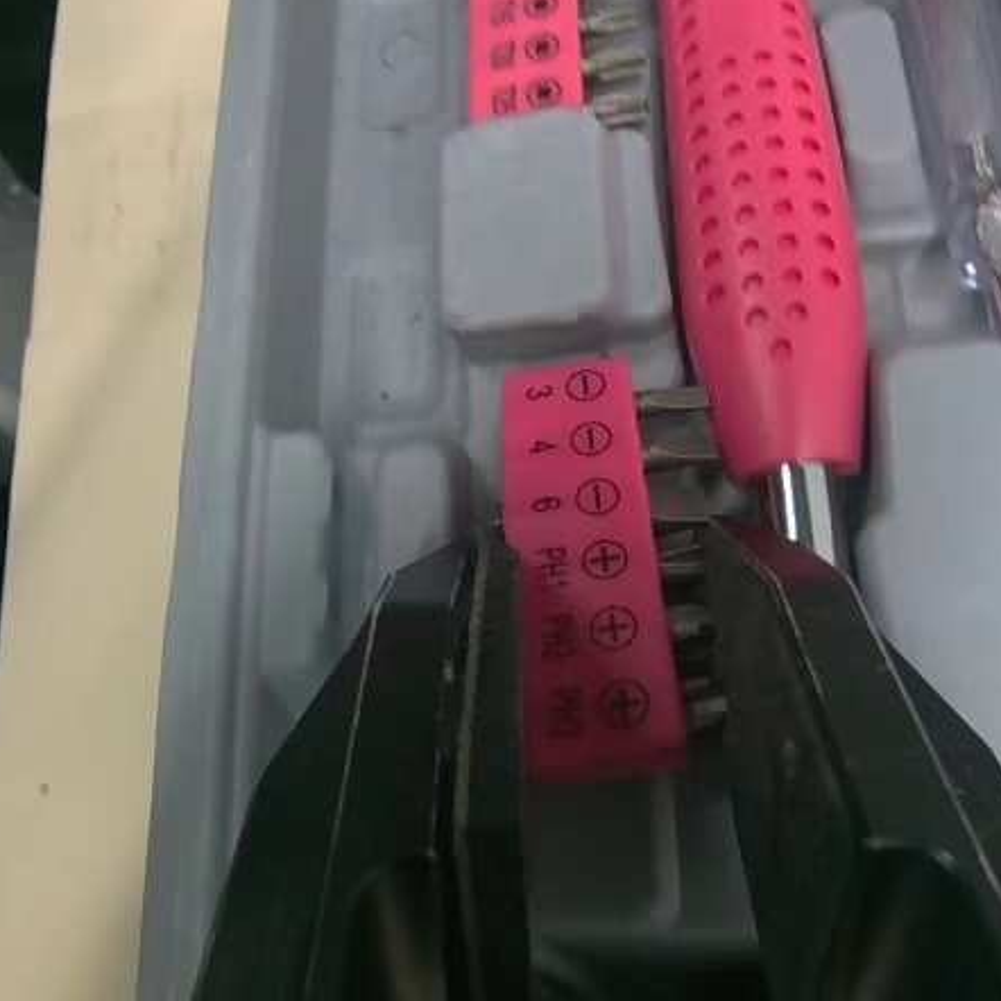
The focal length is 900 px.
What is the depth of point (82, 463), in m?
0.142
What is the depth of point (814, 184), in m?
0.110
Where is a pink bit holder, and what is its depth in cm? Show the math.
Location: (583, 458)
Edge pixels: (567, 365), (611, 777)
Span in pixels = sqrt((611 - 567)^2 + (777 - 365)^2) = 414 px
Actual span: about 4.8 cm
Distance = focal length * actual span / span in pixels = 900 * 4.8 / 414 = 10.4 cm
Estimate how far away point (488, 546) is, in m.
0.095
